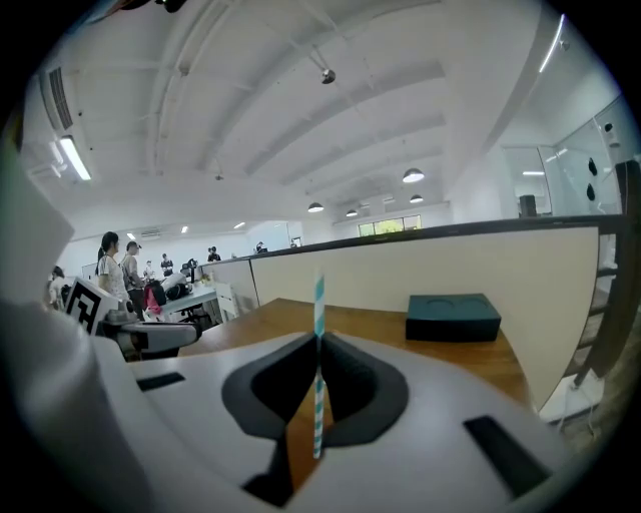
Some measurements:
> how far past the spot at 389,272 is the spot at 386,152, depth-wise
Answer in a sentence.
The spot at 386,152 is 301.7 cm farther back.
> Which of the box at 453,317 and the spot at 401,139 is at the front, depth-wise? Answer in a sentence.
Pretty sure it's the box at 453,317.
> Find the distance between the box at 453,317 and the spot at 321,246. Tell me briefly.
Roughly 53.6 cm.
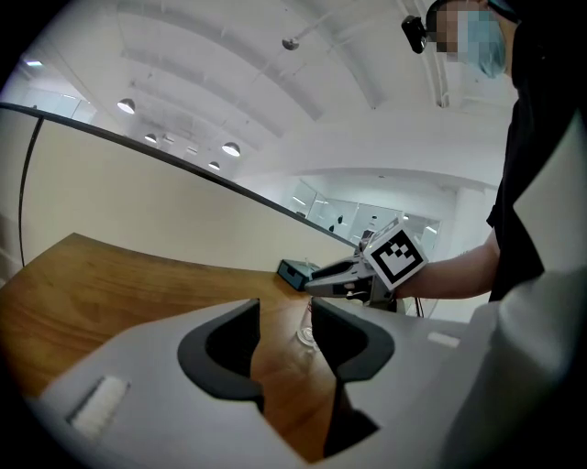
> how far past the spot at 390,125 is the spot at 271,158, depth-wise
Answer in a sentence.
The spot at 271,158 is 239.8 cm farther back.
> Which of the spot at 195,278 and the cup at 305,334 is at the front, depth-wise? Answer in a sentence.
Pretty sure it's the cup at 305,334.
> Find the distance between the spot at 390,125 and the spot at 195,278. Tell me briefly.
Roughly 276.6 cm.
